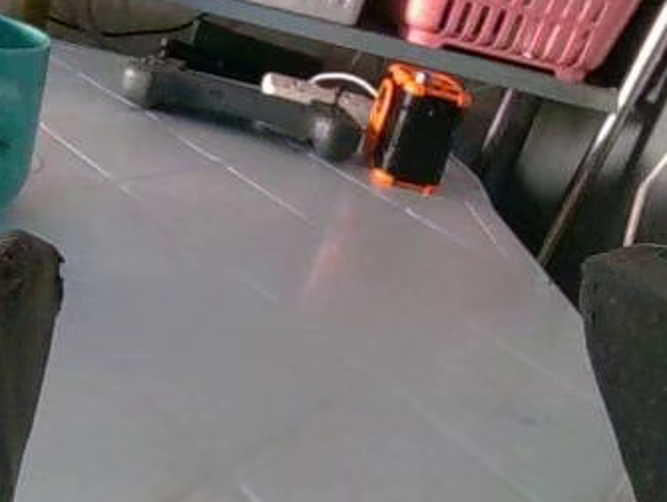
- If you measured straight from pixel 387,162 to pixel 241,485 with a ruler, what would you get?
Options: 74.7 centimeters | 42.7 centimeters | 24.4 centimeters
- 42.7 centimeters
- Give me the range from the camera to pixel 90,413.
Options: 29.2 centimeters | 52.5 centimeters
- 29.2 centimeters
- Find the depth of pixel 427,132.
Options: 116.9 centimeters | 66.5 centimeters | 205.2 centimeters
- 66.5 centimeters
- Please tell me the depth of pixel 387,162 as seen from the camera.
Options: 38.4 centimeters | 117.9 centimeters | 206.8 centimeters | 67.3 centimeters
- 67.3 centimeters
- I'd like the distance from the camera to pixel 241,485.
Options: 17.9 centimeters | 28.2 centimeters
- 28.2 centimeters
- Pixel 439,62 or pixel 480,375, farther from camera?
Options: pixel 480,375 | pixel 439,62
- pixel 439,62
- Depth estimate for pixel 480,355, please.
Options: 28.3 centimeters | 43.5 centimeters
- 43.5 centimeters
